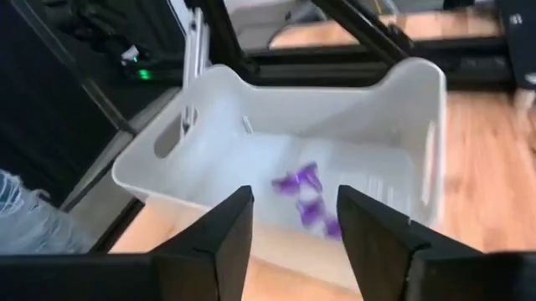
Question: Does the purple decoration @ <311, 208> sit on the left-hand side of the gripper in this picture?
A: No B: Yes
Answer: A: No

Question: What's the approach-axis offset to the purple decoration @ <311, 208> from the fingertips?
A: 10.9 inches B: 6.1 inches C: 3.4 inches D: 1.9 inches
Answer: C: 3.4 inches

